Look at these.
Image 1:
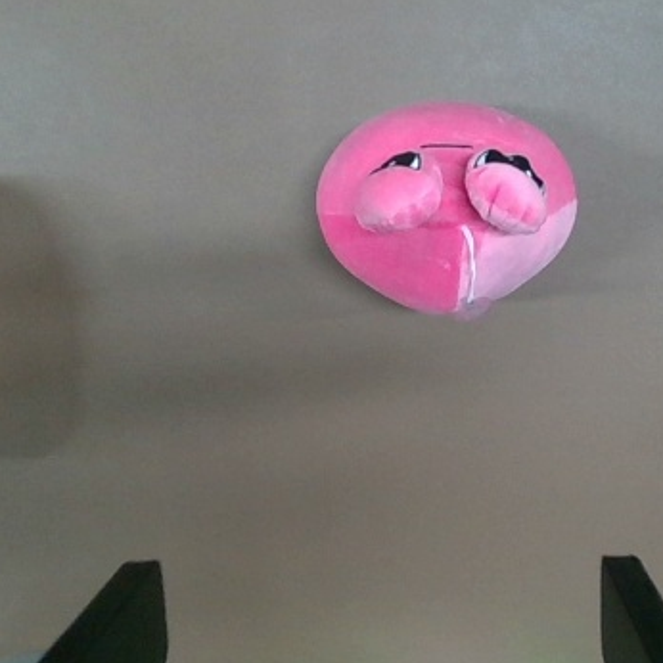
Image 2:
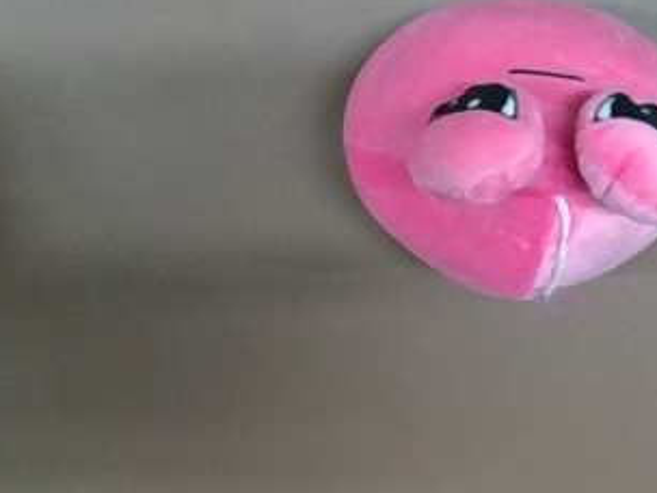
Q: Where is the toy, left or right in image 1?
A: right
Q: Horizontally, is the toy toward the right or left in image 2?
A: right
